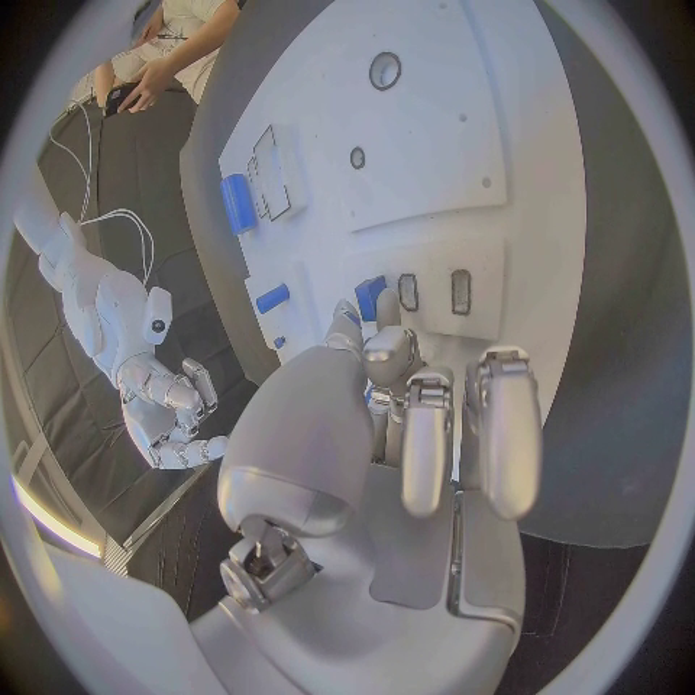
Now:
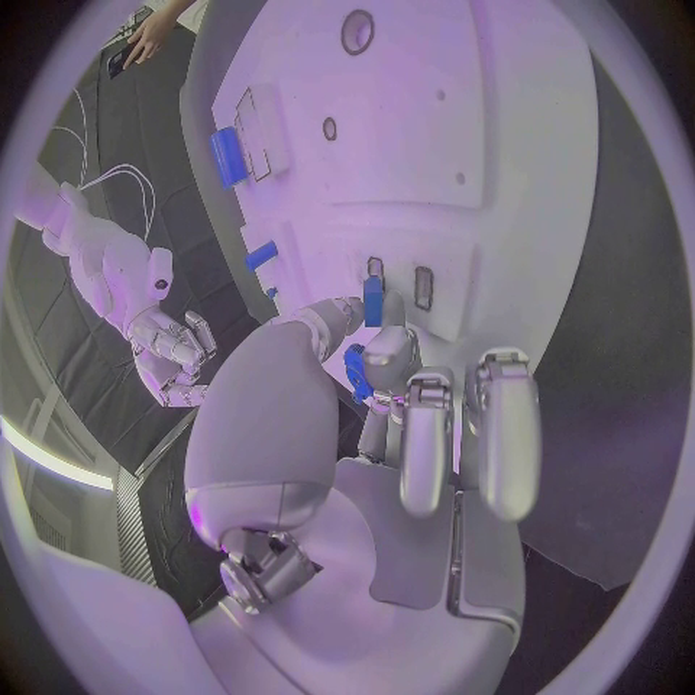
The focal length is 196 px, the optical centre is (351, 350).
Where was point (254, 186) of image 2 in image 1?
[263, 231]
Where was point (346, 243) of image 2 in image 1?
[373, 269]
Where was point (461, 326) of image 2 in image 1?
[499, 322]
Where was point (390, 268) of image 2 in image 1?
[423, 281]
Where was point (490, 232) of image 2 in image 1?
[514, 225]
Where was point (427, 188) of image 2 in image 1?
[458, 196]
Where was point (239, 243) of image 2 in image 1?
[242, 298]
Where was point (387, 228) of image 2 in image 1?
[418, 243]
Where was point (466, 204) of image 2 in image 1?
[494, 203]
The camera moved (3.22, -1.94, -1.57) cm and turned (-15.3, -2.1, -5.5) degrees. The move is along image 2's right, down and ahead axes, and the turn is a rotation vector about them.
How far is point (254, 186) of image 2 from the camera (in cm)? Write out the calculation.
Match in image 1: (263, 231)
Lens distortion: too large to triangulate
Estimated depth ≈ 20.2 cm
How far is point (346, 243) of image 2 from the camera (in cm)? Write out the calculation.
Match in image 1: (373, 269)
Lens distortion: too large to triangulate
Estimated depth ≈ 14.5 cm
